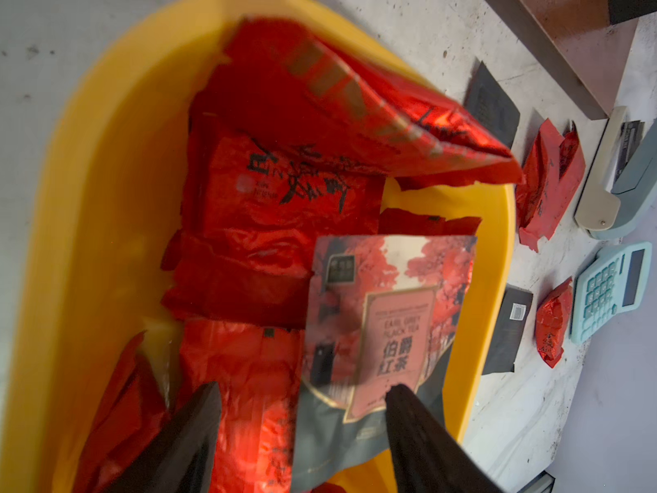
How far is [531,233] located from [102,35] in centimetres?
32.5

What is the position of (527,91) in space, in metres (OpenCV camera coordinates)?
(0.168, -0.124, 0.248)

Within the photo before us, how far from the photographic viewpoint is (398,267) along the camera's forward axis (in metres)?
0.10

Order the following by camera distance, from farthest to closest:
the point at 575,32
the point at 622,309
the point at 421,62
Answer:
1. the point at 622,309
2. the point at 575,32
3. the point at 421,62

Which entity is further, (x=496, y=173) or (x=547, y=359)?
(x=547, y=359)

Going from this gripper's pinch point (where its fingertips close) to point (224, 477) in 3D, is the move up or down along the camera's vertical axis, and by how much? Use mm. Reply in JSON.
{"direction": "down", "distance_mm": 21}

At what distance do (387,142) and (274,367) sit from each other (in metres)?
0.07

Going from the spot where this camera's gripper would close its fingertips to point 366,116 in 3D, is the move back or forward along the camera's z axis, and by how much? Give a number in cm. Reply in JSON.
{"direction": "back", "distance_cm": 3.1}

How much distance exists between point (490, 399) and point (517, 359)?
0.06 meters

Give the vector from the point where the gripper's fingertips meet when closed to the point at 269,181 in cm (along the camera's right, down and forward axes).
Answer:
(-1.4, -7.1, 0.3)

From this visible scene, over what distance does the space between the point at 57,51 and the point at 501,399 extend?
46.5 centimetres

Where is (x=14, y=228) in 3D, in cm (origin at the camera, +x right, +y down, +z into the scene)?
(-10.2, -0.5, 8.2)

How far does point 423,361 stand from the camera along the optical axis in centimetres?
11.3

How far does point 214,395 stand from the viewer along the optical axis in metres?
0.08

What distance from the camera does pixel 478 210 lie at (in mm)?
135

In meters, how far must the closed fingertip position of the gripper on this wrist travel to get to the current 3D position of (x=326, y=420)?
0.009

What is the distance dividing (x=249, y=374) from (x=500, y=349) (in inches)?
12.33

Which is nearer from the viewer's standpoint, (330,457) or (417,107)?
(417,107)

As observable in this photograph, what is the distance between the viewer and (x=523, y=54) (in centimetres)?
23.4

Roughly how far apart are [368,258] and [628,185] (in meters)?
0.42

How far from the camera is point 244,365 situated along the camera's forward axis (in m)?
0.09

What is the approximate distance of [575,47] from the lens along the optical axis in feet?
0.81

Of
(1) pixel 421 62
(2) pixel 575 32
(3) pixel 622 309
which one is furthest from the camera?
(3) pixel 622 309

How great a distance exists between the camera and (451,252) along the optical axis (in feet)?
0.37

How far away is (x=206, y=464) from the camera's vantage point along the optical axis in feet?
0.25

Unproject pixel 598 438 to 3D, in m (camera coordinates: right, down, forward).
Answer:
(0.491, 0.328, 0.551)

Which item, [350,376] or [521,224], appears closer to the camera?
[350,376]
